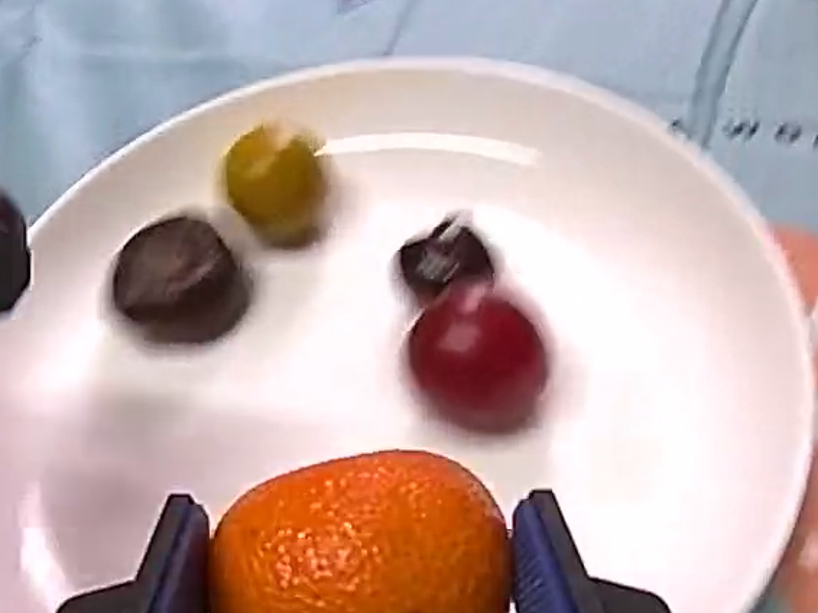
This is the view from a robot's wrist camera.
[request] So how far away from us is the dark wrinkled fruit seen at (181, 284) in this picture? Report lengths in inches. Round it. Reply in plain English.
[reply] Along the camera's viewing axis, the dark wrinkled fruit seen at (181, 284) is 11in out.
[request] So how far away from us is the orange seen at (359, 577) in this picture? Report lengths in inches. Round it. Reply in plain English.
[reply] Along the camera's viewing axis, the orange seen at (359, 577) is 4in out.
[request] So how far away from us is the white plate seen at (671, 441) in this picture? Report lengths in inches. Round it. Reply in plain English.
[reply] Along the camera's viewing axis, the white plate seen at (671, 441) is 9in out.
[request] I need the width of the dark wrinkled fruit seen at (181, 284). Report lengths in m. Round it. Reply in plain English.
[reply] The real width of the dark wrinkled fruit seen at (181, 284) is roughly 0.04m.
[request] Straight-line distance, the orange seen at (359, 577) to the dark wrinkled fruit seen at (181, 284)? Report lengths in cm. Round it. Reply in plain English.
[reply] The actual distance between the orange seen at (359, 577) and the dark wrinkled fruit seen at (181, 284) is close to 19cm.
